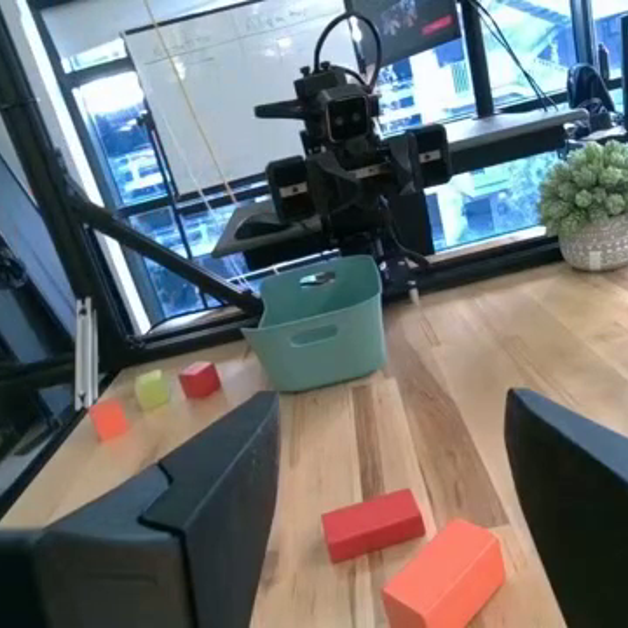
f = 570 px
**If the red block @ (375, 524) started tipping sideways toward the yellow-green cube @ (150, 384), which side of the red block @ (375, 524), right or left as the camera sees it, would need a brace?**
left

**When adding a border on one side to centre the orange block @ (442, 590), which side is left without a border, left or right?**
left

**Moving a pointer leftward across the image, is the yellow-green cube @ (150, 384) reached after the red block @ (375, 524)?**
yes

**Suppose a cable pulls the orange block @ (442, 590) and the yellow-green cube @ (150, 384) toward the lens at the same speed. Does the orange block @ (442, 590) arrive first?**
yes

